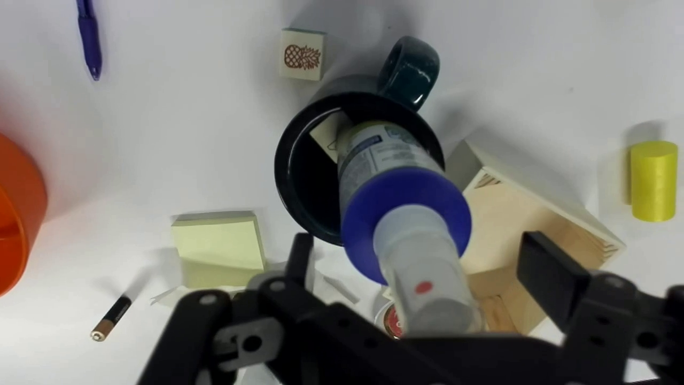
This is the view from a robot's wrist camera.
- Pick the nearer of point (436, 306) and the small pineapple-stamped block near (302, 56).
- Point (436, 306).
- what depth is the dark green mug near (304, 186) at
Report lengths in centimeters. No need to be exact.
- ~26 centimeters.
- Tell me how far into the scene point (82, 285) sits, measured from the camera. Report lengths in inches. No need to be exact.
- ~16 inches.
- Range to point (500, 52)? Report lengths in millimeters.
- ~292 millimeters.
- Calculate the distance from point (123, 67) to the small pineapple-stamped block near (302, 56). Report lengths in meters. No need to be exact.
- ~0.15 meters.
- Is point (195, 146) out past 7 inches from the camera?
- Yes.
